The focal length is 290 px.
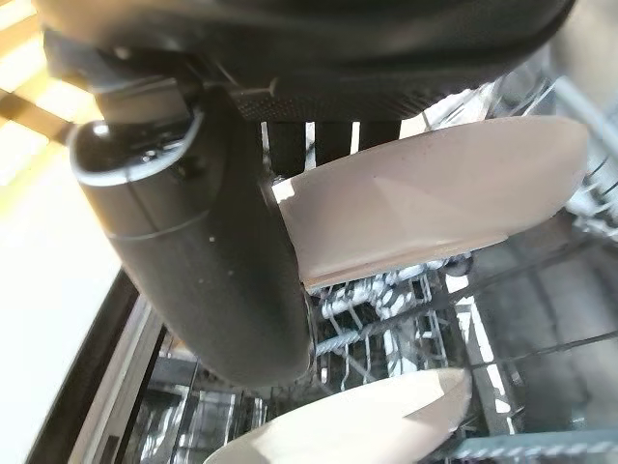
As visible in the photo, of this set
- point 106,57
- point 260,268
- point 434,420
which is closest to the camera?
point 106,57

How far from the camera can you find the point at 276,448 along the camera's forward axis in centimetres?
18.3

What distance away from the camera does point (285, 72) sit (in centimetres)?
5.2

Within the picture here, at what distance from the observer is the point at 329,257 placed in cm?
8.5

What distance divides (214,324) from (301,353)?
33 millimetres

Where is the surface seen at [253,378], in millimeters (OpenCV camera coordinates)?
(-16, 40, 85)

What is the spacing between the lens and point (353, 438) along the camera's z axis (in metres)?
0.152

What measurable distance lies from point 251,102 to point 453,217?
0.063 meters

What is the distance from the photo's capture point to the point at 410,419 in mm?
151

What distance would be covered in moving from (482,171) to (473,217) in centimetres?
1.3

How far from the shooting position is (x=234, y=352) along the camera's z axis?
75 mm

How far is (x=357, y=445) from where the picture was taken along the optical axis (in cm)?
14.9

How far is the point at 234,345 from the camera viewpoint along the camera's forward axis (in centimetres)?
7.3

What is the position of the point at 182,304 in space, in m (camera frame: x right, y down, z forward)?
(-0.026, 0.014, 0.062)

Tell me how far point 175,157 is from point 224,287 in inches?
1.10

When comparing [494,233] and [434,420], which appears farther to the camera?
[434,420]

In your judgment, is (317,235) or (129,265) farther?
(317,235)
